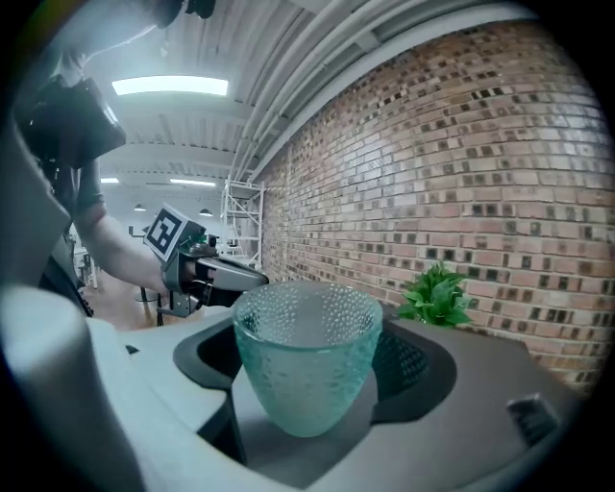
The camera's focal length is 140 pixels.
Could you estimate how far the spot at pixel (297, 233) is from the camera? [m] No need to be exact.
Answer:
1.43
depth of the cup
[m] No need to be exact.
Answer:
0.05
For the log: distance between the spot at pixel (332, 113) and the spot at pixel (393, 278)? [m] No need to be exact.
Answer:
1.33
